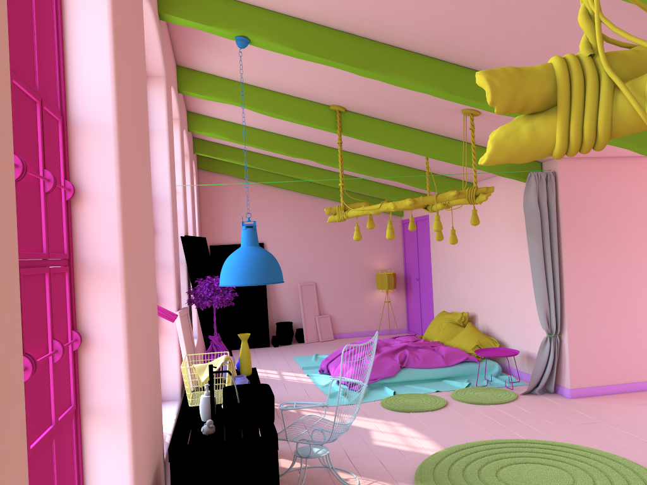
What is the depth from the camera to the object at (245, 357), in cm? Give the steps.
Opposite edges: (244, 333), (245, 375)
Real span parallel to the image plane ~ 39.7 cm
Span in the image = sqrt((245 - 244)**2 + (375 - 333)**2) = 42 px
Focal length ~ 560 px
Depth = focal length * real span / span in the image = 560 * 39.7 / 42 = 529.3 cm
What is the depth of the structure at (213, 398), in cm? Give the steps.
Opposite edges: (212, 366), (211, 418)
Real span parallel to the image plane ~ 35.0 cm
Span in the image = sqrt((212 - 211)**2 + (418 - 366)**2) = 52 px
Depth = focal length * real span / span in the image = 560 * 35.0 / 52 = 376.9 cm
